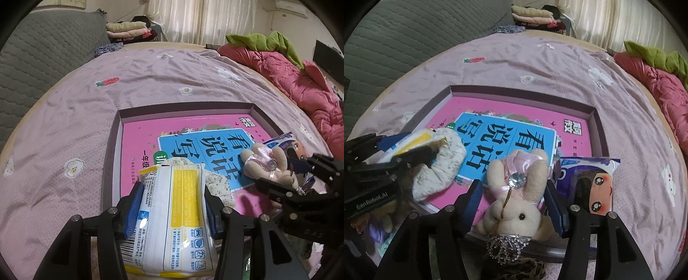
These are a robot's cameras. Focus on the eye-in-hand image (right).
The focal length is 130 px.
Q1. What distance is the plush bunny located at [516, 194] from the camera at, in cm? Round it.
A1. 11 centimeters

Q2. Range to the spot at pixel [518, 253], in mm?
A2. 75 millimeters

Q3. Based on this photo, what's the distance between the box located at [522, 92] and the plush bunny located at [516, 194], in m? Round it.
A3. 0.18 meters

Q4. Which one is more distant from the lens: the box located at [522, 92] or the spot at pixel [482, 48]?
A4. The spot at pixel [482, 48]

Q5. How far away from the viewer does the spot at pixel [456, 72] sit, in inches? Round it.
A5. 13 inches

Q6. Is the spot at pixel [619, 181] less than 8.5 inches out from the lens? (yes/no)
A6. Yes

